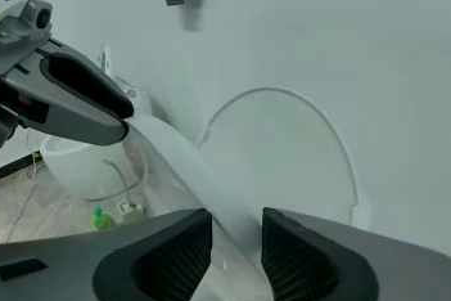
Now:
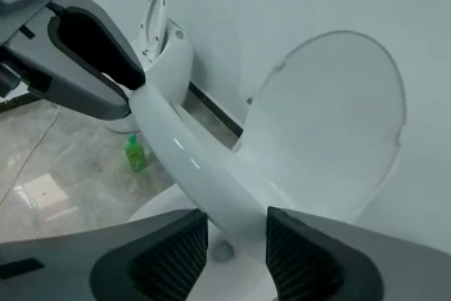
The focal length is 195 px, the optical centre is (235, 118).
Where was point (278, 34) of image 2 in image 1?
[224, 78]
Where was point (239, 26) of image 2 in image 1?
[189, 74]
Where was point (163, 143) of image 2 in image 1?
moved
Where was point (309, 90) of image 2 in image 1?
[239, 163]
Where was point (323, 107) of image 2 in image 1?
[258, 182]
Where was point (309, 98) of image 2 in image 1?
[241, 171]
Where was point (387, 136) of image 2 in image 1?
[339, 217]
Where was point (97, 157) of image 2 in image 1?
[72, 230]
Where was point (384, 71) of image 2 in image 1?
[320, 135]
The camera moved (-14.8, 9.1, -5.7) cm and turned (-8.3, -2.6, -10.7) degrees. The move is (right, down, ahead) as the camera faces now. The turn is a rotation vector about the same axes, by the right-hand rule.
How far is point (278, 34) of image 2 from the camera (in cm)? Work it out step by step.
In image 1: (224, 78)
Lens distortion: too large to triangulate
Estimated depth ≈ 77.4 cm
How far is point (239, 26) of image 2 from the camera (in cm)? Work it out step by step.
In image 1: (189, 74)
Lens distortion: too large to triangulate
Estimated depth ≈ 93.0 cm
